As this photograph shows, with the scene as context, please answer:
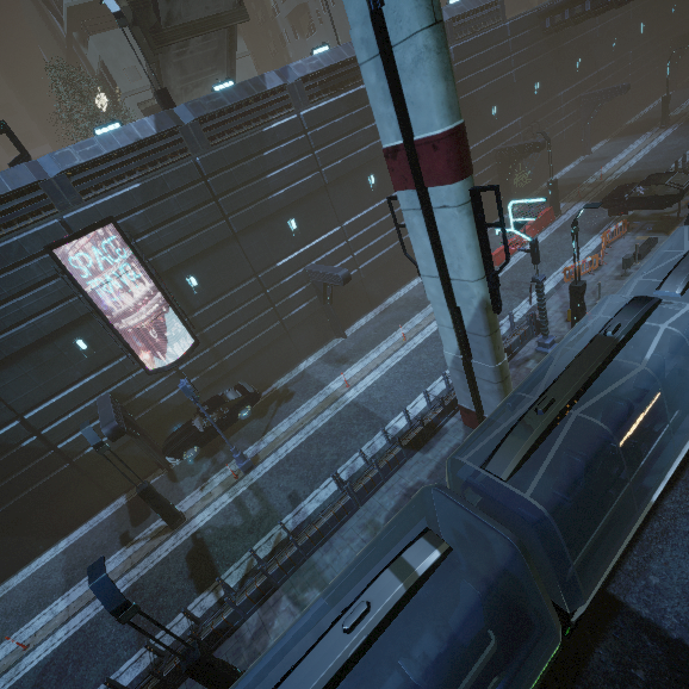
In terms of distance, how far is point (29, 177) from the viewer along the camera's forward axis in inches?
589

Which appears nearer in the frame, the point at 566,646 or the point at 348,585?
the point at 566,646

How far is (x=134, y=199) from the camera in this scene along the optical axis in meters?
16.5

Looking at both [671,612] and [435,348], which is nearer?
[671,612]

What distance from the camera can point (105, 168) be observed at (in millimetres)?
16195

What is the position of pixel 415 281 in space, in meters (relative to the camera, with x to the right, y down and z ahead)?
(4.96, -4.36, 26.59)

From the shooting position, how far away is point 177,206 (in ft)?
57.3

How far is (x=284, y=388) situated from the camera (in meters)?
21.7

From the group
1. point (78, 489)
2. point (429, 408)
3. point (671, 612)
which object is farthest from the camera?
point (78, 489)

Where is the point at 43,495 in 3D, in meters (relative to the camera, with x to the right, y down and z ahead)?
(-13.45, 6.75, 17.11)

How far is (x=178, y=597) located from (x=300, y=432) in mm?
7676

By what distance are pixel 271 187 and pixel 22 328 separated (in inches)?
492

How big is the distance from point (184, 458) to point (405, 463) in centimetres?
1204

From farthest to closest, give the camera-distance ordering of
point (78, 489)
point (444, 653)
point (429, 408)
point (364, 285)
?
point (364, 285) → point (78, 489) → point (429, 408) → point (444, 653)

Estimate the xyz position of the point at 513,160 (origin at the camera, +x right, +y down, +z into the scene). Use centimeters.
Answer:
(1227, -1338, 2777)

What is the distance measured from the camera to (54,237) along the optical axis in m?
15.3

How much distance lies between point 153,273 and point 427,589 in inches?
646

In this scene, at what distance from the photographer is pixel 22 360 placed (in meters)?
15.8

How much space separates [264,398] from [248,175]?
11.7 meters

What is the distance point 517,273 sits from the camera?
2242 cm

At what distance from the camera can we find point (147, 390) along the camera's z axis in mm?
18569

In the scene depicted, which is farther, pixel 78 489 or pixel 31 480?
pixel 78 489

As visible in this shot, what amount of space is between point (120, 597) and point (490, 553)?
7.47 meters
